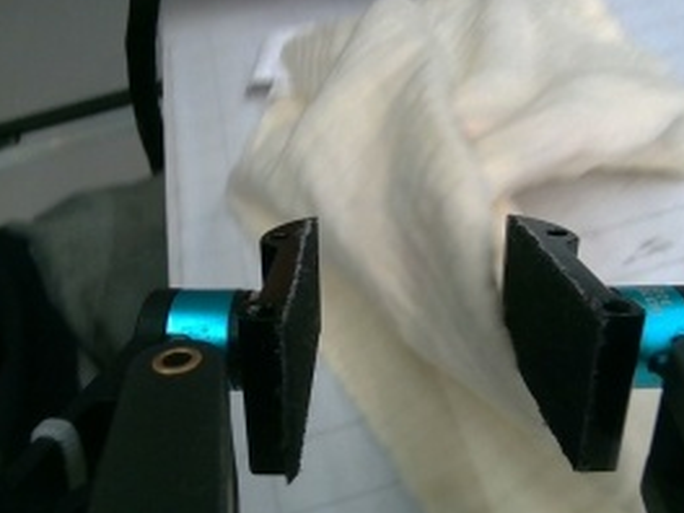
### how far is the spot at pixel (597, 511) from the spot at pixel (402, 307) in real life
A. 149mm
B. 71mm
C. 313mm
B. 71mm

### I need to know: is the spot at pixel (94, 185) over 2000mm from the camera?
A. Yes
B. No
B. No

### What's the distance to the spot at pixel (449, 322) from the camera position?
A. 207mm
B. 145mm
B. 145mm

